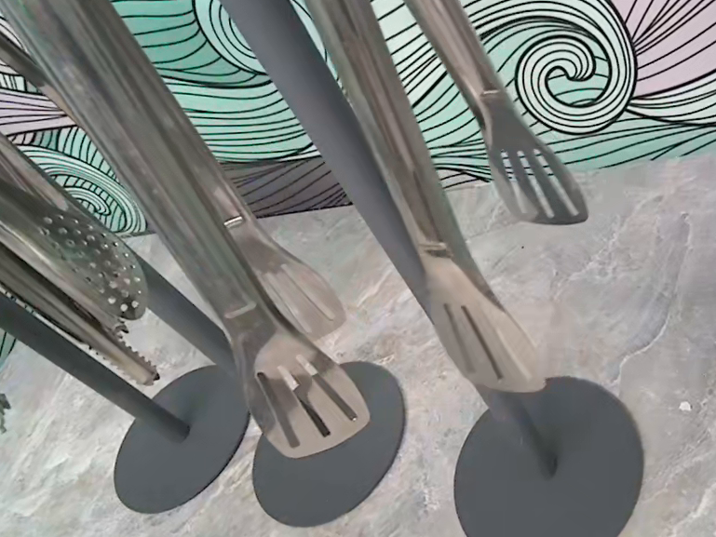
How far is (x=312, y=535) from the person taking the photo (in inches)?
19.48

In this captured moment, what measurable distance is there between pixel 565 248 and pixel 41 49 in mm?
456

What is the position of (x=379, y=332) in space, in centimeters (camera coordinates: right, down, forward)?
(2.6, 5.7, 59.7)

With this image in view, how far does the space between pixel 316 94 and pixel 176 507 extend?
44.5cm

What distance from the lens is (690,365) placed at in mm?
418

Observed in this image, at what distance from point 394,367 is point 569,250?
0.186 meters

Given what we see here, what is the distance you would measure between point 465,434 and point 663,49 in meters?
0.353

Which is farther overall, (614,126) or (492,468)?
(614,126)

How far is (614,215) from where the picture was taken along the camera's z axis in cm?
54.6

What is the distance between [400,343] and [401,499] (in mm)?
142

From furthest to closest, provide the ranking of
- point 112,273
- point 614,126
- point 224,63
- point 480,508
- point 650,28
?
point 224,63
point 614,126
point 650,28
point 480,508
point 112,273

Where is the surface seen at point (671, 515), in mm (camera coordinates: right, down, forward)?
(203, 150, 363)

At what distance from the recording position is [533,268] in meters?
0.553

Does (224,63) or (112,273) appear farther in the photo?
(224,63)

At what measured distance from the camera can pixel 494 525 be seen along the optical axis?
0.421 meters

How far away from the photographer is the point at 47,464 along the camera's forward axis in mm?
698

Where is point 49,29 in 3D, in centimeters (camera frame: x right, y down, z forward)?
(-6.8, -5.1, 17.5)

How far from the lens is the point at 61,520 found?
2.095 feet

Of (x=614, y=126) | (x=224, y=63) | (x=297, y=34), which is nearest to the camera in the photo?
(x=297, y=34)

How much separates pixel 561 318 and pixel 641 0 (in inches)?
10.05

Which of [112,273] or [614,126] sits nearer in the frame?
[112,273]

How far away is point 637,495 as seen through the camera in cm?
38.3

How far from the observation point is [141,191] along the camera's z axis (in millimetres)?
193
